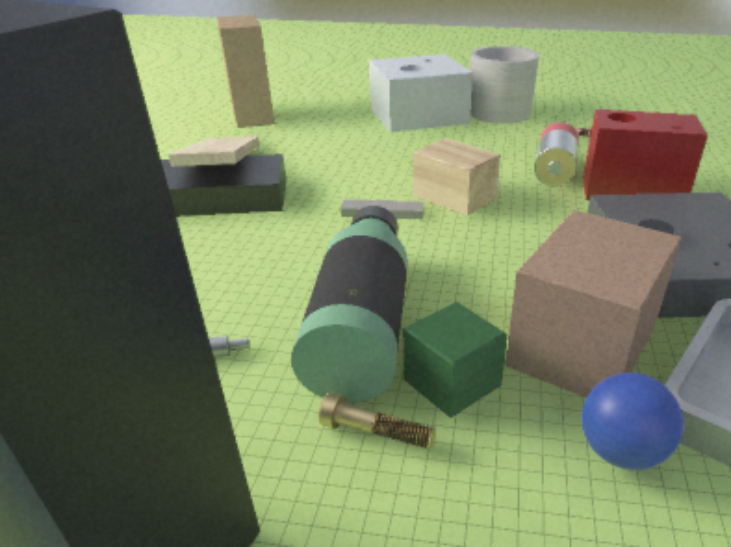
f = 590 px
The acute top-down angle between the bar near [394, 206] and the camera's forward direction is 80°.
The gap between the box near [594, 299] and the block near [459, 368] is 1.2 centimeters.
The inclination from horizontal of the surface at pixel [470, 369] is 90°.
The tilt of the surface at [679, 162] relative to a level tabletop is 90°.
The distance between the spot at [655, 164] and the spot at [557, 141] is 7.7 centimeters.
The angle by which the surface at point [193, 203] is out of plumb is 0°.
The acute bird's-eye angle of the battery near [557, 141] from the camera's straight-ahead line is 20°.
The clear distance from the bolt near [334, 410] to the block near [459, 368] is 1.6 centimeters.
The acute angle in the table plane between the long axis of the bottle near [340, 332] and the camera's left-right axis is 83°.
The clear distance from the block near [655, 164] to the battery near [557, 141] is 0.7 centimeters.
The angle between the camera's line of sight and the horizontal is 32°.
